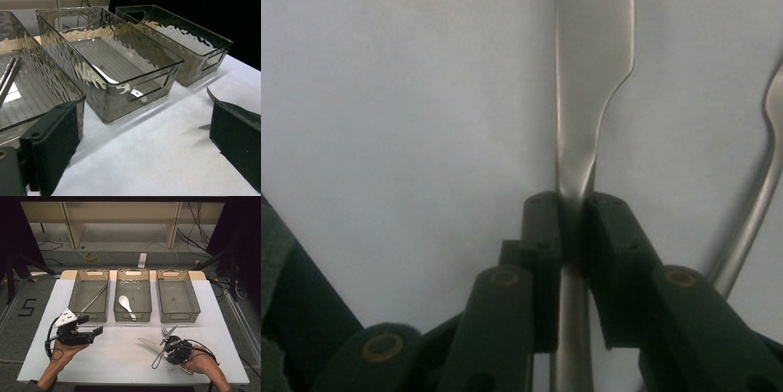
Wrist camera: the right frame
As for the spot at pixel (273,301) and the knife near (591,49), the farther away is the spot at pixel (273,301).
Between the spot at pixel (741,209) and the spot at pixel (548,330), the one that comes first in depth is the spot at pixel (548,330).
The spot at pixel (315,30) has a depth from the camera of 12 cm.
The camera's distance to the spot at pixel (297,27) comes out to 12 cm.
